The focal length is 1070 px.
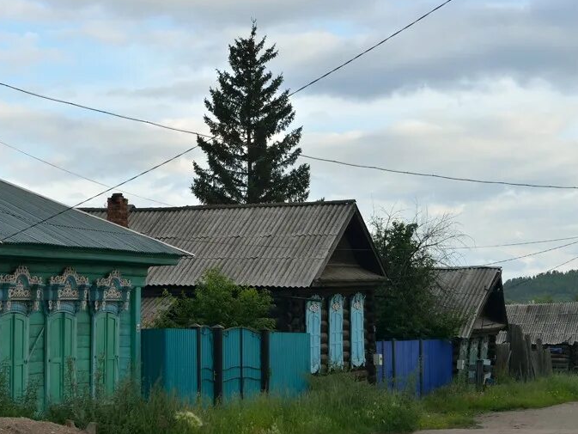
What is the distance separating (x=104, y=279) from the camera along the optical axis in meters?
18.6

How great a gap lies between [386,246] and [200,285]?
11555mm

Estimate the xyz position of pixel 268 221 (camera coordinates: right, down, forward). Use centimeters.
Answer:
(-56, 12, 2881)

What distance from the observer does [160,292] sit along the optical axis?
26.0 meters

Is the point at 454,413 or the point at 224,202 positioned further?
the point at 224,202

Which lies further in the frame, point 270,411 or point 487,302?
point 487,302

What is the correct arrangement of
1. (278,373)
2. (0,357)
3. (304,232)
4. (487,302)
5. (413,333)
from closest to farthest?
(0,357) < (278,373) < (304,232) < (413,333) < (487,302)

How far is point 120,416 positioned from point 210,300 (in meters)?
8.04

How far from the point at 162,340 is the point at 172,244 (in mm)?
9122

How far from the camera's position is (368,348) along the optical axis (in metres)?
29.3

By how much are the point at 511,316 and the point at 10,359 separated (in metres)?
49.2

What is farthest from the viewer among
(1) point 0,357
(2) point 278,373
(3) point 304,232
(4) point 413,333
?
(4) point 413,333

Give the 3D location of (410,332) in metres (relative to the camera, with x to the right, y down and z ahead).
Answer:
(3.75, 3.54, 33.05)

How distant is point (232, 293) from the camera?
23.4m

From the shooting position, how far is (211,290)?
2291 cm

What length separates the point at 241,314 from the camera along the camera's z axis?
22777mm

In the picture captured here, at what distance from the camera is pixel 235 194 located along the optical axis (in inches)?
2110

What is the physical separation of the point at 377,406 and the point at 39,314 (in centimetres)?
631

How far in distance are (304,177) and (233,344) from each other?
109 feet

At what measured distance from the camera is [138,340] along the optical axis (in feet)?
63.8

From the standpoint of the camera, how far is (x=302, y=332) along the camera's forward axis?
25.2m

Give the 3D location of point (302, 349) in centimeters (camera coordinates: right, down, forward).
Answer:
(30, 294, 2381)

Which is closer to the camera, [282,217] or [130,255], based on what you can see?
[130,255]
